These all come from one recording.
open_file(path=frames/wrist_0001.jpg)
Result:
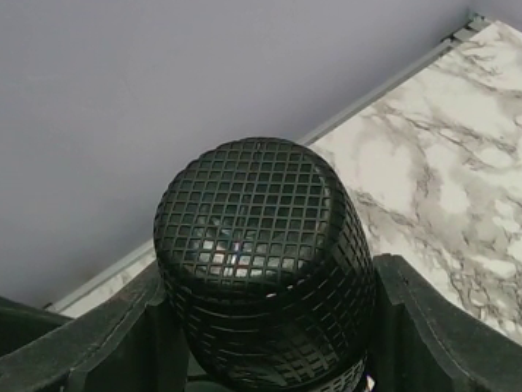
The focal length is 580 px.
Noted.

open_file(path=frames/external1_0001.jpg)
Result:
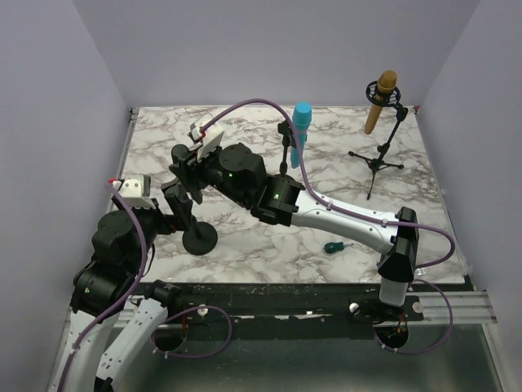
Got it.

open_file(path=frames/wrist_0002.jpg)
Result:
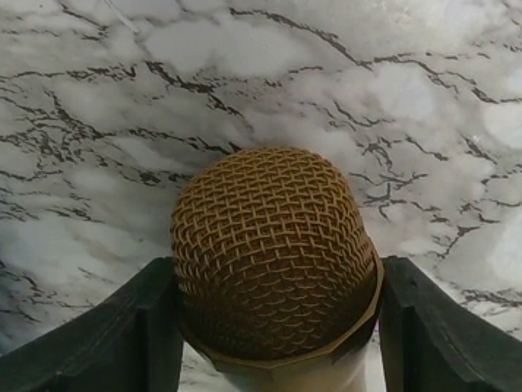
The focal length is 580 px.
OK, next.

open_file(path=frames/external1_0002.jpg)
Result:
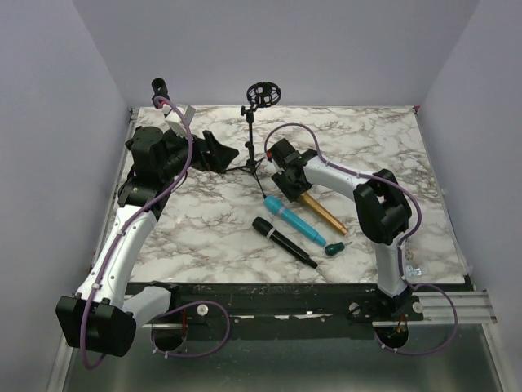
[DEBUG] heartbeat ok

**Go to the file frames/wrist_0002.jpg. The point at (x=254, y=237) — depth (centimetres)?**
11.5

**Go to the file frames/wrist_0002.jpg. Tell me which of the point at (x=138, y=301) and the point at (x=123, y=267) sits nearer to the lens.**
point at (x=138, y=301)

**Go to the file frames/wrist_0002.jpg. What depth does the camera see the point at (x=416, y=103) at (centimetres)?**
14.8

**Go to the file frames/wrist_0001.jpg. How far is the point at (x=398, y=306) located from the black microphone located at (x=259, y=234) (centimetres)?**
2.9

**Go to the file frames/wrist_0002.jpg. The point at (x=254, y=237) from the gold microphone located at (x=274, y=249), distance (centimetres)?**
0.4

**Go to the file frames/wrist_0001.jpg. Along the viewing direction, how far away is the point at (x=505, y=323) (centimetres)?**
49.1

